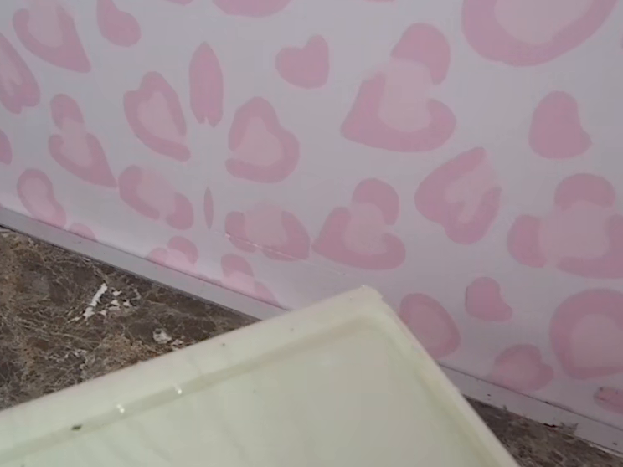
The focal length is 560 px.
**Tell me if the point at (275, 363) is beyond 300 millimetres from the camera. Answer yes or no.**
no

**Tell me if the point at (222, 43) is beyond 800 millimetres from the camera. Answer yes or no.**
no

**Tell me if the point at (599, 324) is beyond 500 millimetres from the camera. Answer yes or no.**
no

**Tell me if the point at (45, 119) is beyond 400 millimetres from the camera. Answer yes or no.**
yes

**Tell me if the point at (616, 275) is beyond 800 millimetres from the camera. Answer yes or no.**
no

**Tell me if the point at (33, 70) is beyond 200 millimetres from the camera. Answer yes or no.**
yes

